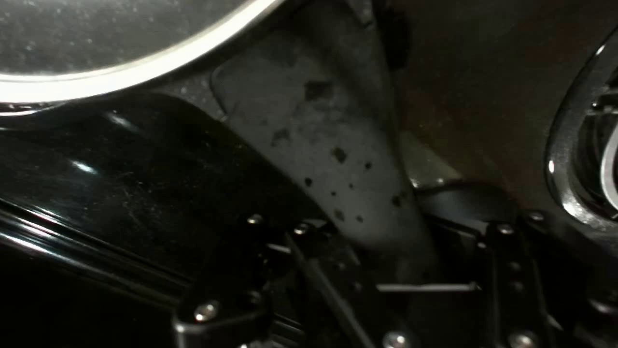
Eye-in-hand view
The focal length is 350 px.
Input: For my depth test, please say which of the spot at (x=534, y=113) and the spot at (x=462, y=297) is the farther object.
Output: the spot at (x=534, y=113)
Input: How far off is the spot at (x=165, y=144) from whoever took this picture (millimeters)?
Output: 233 mm
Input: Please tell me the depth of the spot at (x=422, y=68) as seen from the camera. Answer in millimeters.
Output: 206 mm
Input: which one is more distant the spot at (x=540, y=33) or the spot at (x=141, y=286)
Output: the spot at (x=141, y=286)
